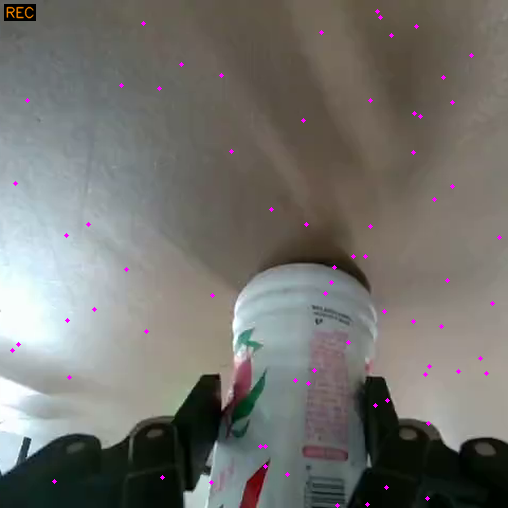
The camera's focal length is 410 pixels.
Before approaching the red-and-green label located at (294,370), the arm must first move 2 mm right and 17 mm up.
